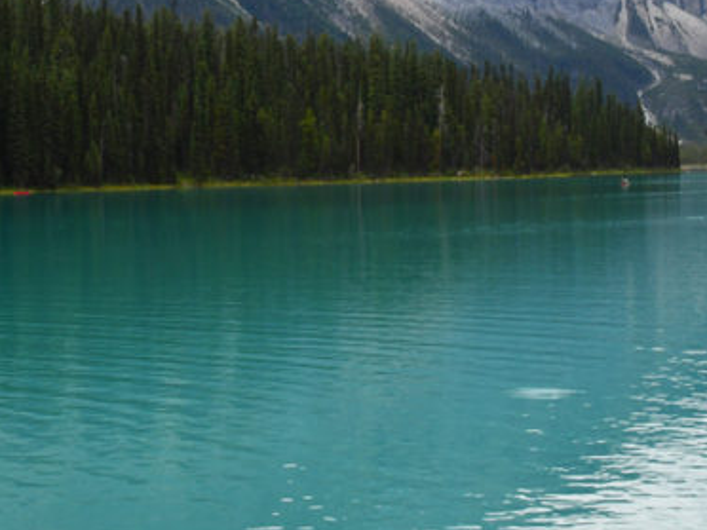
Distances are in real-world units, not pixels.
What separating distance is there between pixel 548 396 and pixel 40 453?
44.7 ft

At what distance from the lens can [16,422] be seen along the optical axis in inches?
1331

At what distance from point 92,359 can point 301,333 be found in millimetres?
8343

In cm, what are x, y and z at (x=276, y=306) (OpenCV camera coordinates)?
(-322, 173, 5599)

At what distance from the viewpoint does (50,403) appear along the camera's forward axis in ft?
118

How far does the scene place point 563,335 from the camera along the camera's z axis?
47023 millimetres

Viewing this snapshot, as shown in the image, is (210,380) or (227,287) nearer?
(210,380)

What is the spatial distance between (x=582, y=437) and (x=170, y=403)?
11497 mm

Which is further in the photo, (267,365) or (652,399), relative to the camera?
(267,365)

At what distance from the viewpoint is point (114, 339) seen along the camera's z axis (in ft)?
155

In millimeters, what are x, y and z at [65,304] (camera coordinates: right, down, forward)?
(-12334, 1660, 57189)

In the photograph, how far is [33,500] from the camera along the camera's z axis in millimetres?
26491

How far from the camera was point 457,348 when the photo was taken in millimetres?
44426

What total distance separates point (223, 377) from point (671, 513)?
714 inches

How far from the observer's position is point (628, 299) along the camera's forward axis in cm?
5692

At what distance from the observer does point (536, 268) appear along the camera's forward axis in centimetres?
7093

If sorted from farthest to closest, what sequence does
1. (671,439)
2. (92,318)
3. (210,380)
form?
(92,318) → (210,380) → (671,439)

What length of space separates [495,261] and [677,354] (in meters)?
33.0

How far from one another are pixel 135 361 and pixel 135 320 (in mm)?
9802

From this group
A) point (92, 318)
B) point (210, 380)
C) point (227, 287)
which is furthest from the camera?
point (227, 287)

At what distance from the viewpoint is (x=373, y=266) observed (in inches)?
2881

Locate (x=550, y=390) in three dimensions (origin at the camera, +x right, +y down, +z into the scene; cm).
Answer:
(553, 349, 3683)

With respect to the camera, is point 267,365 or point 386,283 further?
point 386,283
